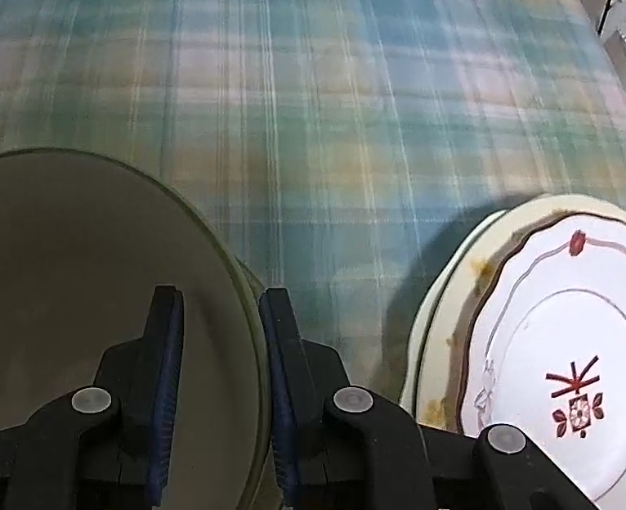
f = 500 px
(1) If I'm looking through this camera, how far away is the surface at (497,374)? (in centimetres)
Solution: About 21.7 cm.
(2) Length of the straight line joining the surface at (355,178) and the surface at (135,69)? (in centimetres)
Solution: roughly 14.3 cm
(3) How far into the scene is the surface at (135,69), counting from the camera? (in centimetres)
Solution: The surface at (135,69) sits about 26.8 cm away.
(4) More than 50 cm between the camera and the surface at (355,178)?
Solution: no
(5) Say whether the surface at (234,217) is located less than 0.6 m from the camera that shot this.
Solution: yes
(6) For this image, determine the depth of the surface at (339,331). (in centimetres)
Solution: The surface at (339,331) sits about 24.5 cm away.
